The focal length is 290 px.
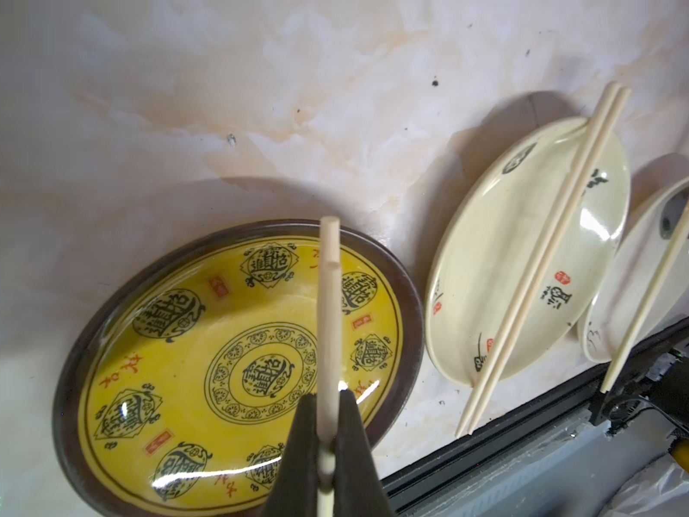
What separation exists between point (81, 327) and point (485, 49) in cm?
18.9

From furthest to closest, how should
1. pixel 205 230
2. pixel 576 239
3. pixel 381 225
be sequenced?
1. pixel 576 239
2. pixel 381 225
3. pixel 205 230

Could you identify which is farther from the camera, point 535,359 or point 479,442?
point 479,442

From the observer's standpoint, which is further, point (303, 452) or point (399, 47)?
point (399, 47)

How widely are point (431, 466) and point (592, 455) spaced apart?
1.046 ft

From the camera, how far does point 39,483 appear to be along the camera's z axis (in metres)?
0.110

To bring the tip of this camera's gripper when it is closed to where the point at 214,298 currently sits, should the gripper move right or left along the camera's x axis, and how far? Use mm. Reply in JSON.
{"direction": "left", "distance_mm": 42}

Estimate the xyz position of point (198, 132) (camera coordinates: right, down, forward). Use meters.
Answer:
(-0.048, -0.039, 0.090)

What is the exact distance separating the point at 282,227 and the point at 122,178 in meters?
0.052

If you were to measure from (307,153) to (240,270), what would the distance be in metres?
0.049

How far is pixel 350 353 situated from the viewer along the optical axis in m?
0.153

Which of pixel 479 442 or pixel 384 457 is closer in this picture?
pixel 384 457

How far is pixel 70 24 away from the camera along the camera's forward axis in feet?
0.222

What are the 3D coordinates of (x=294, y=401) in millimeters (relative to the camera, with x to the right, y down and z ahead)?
(-26, 68, 149)

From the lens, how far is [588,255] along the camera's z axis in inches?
8.15

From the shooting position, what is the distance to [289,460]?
67 millimetres

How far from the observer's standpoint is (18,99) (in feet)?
0.224

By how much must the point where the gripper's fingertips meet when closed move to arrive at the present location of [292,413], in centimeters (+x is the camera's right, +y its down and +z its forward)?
(-1.9, 2.8, 5.4)

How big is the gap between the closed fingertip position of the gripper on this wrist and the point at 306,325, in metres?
0.042

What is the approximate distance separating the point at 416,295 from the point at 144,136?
119mm

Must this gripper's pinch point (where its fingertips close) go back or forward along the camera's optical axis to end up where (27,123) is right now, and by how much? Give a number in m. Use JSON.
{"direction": "back", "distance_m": 0.026}

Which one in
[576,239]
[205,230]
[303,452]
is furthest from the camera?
[576,239]

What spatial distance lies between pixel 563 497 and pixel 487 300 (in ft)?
1.414

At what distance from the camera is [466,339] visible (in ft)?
0.632

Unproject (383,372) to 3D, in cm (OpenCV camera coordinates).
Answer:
(2.1, 5.8, 16.3)

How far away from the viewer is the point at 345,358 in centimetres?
15.3

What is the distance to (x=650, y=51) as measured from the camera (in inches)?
6.86
